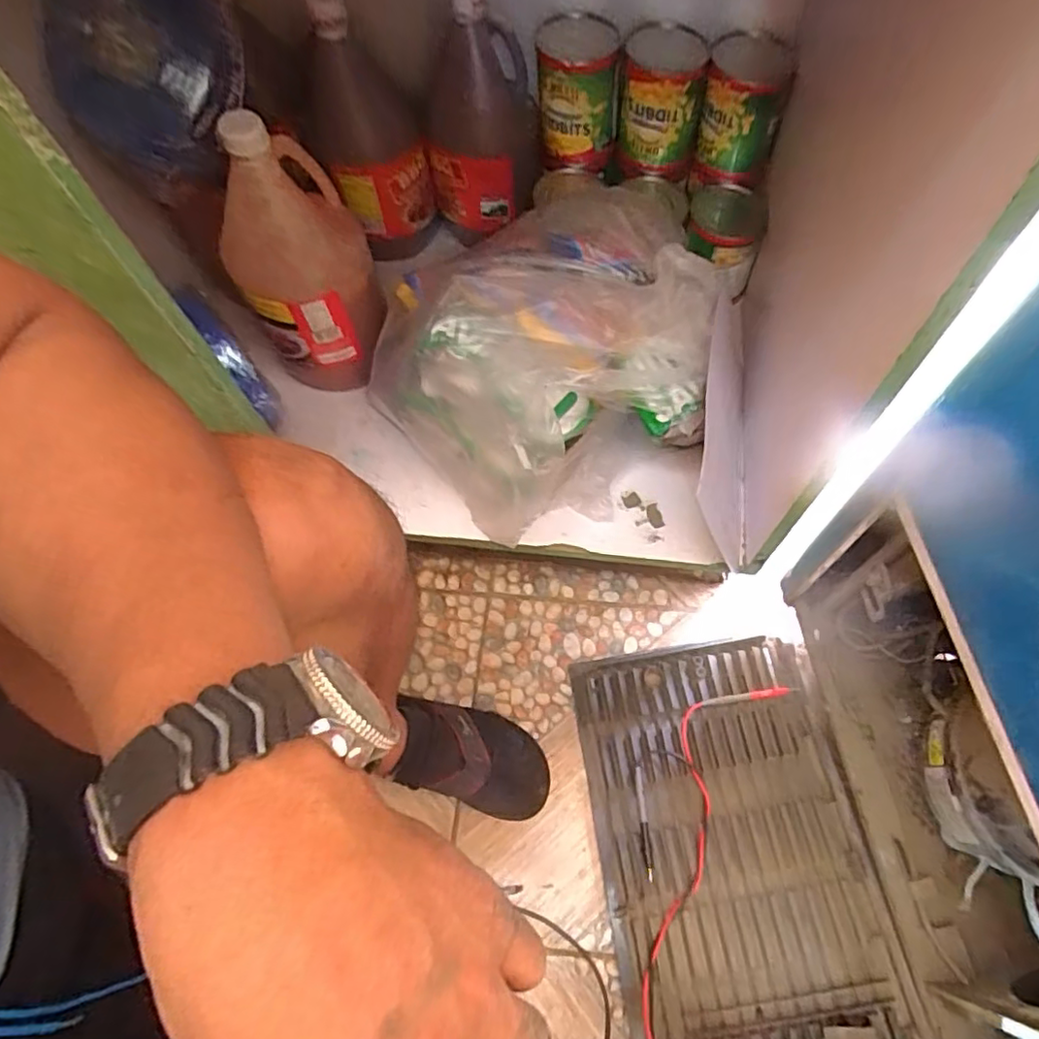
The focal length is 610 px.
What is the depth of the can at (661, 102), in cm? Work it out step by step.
Edge pixels: (671, 22), (655, 178)
Real size ≈ 19.5 cm
Size in pixels = √((671 - 655)² + (178 - 22)²) = 157 px
Depth = focal length · real size / size in pixels = 610 · 19.5 / 157 = 75.8 cm
